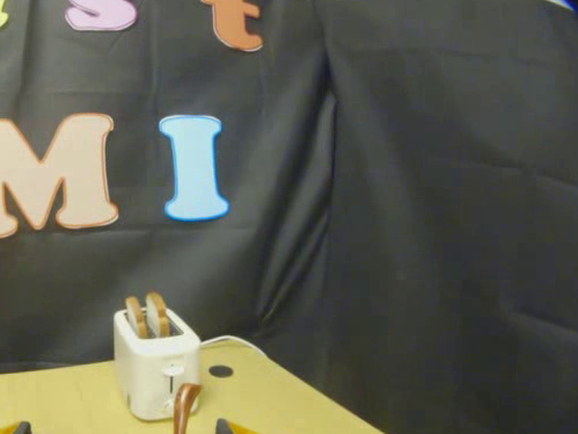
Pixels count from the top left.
farther from viewpoint point column 131, row 324 vs point column 341, row 258: point column 341, row 258
point column 7, row 355 depth: 25 inches
Distance (point column 7, row 355, point column 356, row 236): 41 inches
